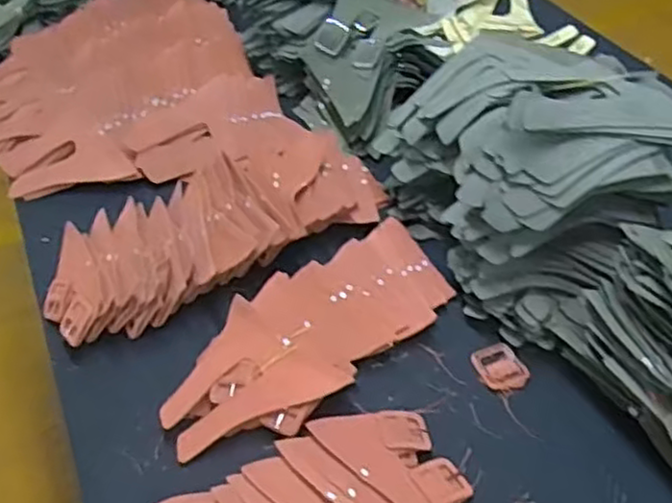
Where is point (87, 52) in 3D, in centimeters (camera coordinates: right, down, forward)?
(-40.7, -32.7, 115.1)

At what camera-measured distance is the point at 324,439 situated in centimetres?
68.6

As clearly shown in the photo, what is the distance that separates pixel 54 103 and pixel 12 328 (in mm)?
998

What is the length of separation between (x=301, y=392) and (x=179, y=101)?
1.777ft

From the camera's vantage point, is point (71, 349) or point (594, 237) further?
point (71, 349)

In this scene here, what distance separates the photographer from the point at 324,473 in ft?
2.172

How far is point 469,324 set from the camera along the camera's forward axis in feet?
2.652

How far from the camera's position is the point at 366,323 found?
2.603ft

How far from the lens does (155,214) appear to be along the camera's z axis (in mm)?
879

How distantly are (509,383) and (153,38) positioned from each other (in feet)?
2.648

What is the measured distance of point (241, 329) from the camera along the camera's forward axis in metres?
0.778

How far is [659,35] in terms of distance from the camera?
2.476 m

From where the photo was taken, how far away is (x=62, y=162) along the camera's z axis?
1020 millimetres

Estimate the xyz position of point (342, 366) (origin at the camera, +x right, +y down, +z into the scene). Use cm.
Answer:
(0.7, 12.4, 75.6)

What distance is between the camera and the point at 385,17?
3.434 feet

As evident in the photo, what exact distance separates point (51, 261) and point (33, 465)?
2.849ft

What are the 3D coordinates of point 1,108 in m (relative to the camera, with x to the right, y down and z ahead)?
(-0.536, -0.229, 1.123)

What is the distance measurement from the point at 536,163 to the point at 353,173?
33.1cm

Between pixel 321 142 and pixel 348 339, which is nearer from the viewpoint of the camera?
pixel 348 339

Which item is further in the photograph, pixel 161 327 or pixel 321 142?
pixel 321 142

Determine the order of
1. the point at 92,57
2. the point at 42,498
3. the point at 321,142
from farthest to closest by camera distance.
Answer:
1. the point at 42,498
2. the point at 92,57
3. the point at 321,142

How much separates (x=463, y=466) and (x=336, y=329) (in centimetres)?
20.0

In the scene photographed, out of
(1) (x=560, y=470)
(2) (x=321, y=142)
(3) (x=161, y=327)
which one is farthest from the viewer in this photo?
(2) (x=321, y=142)
